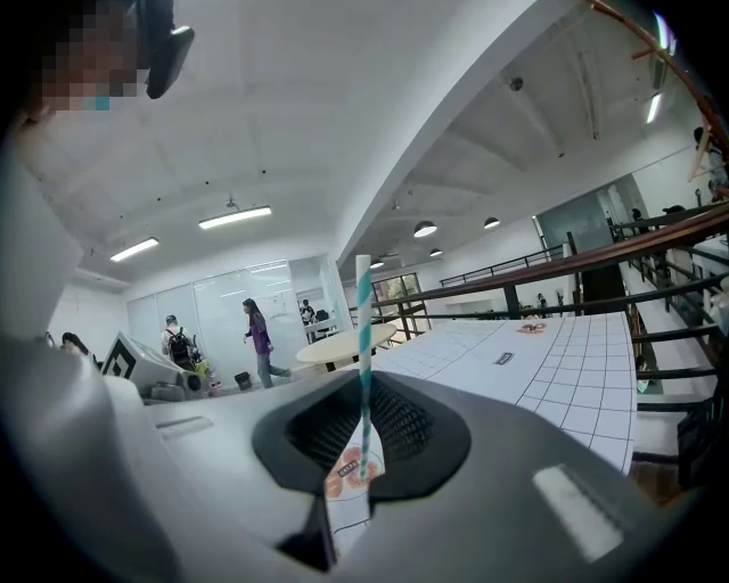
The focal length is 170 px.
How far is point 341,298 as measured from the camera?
12.324 feet

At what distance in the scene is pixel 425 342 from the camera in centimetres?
88.7

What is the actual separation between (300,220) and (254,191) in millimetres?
1162

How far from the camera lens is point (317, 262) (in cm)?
396.5

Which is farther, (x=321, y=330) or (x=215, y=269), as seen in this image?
(x=321, y=330)

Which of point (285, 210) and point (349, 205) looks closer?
point (349, 205)

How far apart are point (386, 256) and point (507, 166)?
4674 mm

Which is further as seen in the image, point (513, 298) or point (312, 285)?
point (312, 285)

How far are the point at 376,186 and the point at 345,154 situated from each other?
113.7cm

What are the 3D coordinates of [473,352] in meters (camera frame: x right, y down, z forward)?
(0.422, 0.250, 0.594)

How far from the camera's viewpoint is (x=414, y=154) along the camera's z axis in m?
1.19

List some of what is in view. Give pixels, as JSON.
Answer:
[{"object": "straw", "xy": [362, 319]}]

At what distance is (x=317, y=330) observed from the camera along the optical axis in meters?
4.45

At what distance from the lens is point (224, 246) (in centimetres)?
302.9

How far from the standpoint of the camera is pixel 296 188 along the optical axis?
303.6 cm

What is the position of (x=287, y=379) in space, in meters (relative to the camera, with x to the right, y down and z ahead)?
(-1.577, 1.817, 3.045)

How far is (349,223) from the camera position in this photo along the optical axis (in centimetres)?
269.8

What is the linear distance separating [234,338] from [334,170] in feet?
12.51
